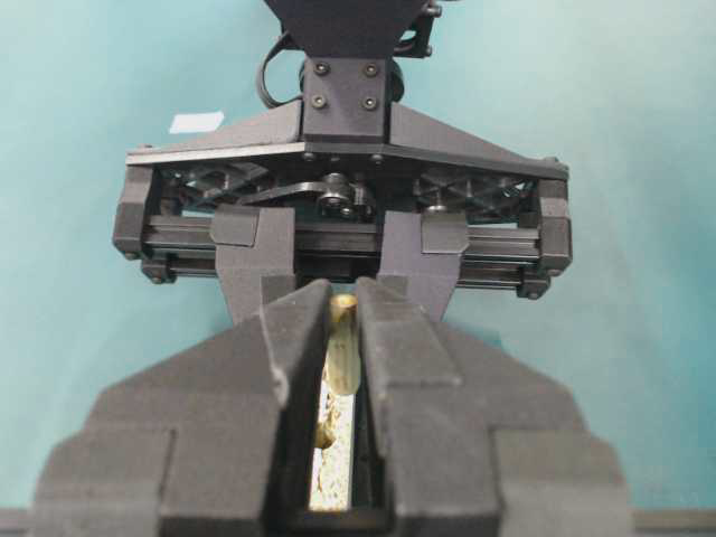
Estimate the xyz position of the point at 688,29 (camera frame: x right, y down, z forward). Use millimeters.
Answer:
(224, -166, 484)

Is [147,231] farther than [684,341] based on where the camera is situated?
No

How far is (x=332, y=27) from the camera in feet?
0.688

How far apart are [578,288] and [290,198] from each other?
0.138m

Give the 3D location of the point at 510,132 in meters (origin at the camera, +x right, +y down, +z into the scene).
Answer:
(0.085, -0.079, 0.394)

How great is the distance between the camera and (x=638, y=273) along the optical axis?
1.027 feet

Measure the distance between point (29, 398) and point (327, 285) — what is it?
16.7 centimetres

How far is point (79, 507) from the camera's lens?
7.7cm

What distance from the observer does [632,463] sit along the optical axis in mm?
244

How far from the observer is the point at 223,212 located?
0.226 m

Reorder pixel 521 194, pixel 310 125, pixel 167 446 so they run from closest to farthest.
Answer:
pixel 167 446 < pixel 310 125 < pixel 521 194

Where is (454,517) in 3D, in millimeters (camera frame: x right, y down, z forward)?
(11, 26, 78)

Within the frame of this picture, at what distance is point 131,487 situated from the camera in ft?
0.255

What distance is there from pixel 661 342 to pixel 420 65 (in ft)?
0.785

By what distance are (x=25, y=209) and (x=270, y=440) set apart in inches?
12.03

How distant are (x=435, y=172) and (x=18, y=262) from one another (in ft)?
0.634

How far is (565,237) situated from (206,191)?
0.411 feet

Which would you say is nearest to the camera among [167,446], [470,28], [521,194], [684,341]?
[167,446]

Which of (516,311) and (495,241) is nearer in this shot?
(495,241)

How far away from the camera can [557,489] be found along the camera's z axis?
0.078 metres

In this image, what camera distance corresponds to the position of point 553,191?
0.234 meters

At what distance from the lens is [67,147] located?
383mm

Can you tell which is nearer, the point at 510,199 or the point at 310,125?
the point at 310,125
